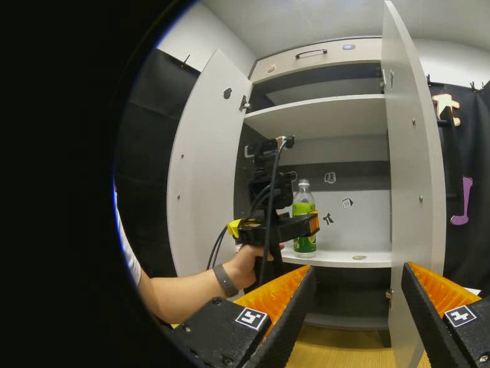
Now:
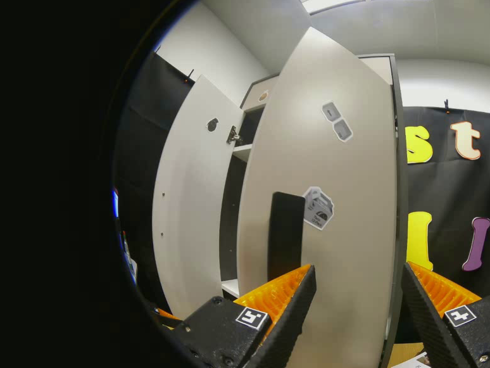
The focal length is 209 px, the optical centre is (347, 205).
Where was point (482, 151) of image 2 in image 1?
[462, 119]
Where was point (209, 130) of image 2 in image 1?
[225, 98]
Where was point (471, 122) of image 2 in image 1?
[451, 94]
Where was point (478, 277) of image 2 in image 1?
[466, 231]
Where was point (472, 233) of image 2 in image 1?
[457, 191]
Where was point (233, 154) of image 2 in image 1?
[245, 120]
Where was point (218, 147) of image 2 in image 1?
[233, 114]
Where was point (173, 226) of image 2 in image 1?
[195, 186]
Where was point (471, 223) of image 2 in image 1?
[456, 182]
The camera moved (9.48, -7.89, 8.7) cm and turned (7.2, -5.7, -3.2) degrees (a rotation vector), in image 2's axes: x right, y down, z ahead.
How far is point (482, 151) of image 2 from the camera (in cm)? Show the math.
Match in image 1: (462, 119)
Lens distortion: too large to triangulate
Depth ≈ 92.7 cm
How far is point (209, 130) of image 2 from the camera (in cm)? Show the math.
Match in image 1: (225, 98)
Lens distortion: too large to triangulate
Depth ≈ 47.0 cm
